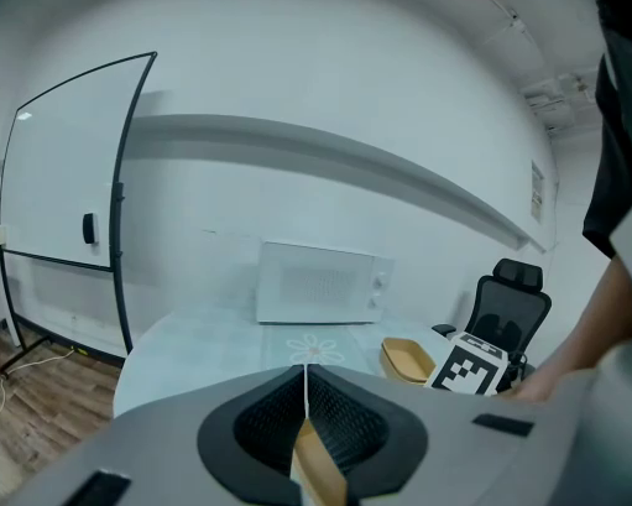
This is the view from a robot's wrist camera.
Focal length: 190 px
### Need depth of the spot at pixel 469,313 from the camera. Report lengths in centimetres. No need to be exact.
The depth is 134 cm.

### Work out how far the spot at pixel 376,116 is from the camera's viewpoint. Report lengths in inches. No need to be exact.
It's roughly 31 in from the lens.

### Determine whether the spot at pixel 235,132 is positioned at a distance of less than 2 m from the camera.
Yes.

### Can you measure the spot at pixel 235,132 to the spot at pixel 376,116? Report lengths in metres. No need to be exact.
Around 0.67 m, point to point.

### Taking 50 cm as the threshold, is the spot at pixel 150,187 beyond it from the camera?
Yes.

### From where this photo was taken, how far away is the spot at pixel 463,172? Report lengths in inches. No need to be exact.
The depth is 37 in.

